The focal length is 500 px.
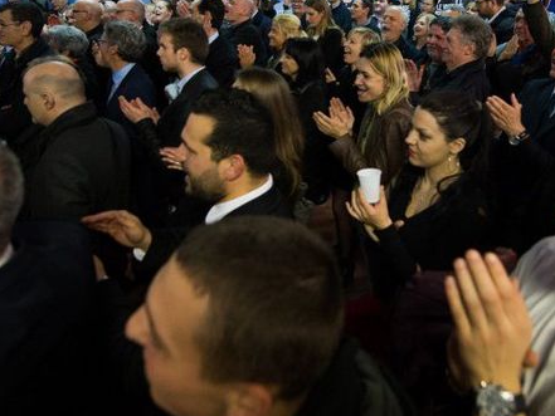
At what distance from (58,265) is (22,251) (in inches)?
3.9

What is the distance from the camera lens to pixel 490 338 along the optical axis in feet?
3.04

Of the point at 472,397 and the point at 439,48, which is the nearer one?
the point at 472,397

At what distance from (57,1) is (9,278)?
8.81 metres

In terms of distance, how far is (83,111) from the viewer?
235 centimetres

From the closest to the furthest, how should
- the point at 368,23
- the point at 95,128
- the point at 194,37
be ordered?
the point at 95,128, the point at 194,37, the point at 368,23

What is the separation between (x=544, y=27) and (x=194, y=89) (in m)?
2.64

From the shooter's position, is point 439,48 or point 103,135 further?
point 439,48

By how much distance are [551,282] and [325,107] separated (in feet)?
8.61

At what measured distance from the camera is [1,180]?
125 cm

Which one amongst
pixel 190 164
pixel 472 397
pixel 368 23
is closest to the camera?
pixel 472 397

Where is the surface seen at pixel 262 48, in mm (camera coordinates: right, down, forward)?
(-170, -1817, 5642)

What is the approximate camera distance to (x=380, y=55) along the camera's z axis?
300 centimetres

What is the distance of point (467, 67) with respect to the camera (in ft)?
11.4

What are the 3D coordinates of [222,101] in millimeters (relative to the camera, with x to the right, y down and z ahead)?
(-222, -431, 2010)

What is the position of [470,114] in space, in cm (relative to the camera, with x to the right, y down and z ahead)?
(86, -42, 219)

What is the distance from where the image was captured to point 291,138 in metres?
2.77

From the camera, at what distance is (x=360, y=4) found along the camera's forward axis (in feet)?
21.1

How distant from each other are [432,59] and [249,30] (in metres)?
2.09

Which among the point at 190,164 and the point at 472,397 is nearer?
the point at 472,397

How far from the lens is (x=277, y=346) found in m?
0.80

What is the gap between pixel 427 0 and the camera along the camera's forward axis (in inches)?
327

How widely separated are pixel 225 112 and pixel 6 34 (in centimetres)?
303
